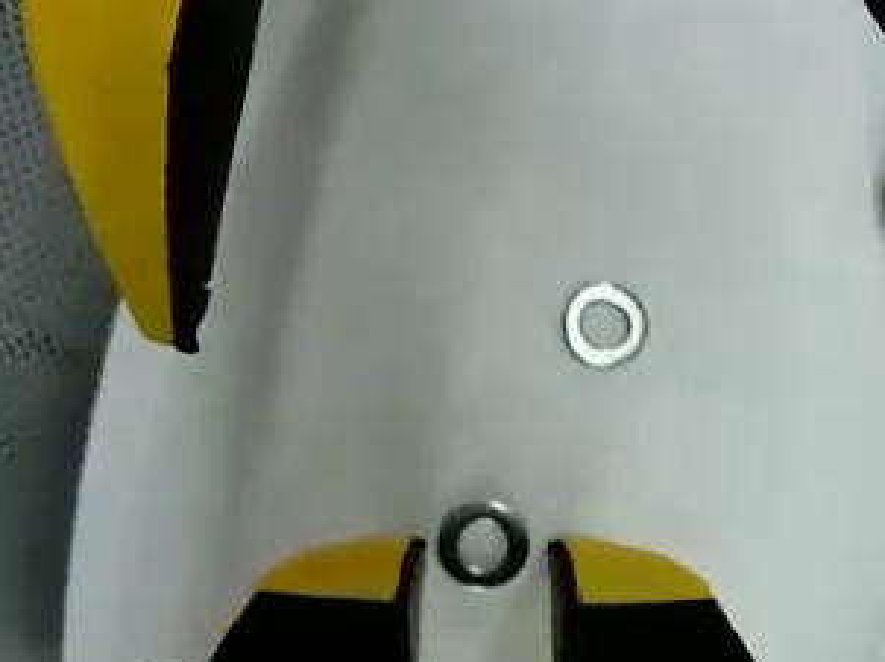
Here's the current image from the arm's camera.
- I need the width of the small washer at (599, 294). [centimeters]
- 2 centimeters.
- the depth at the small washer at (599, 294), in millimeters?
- 137 millimeters.
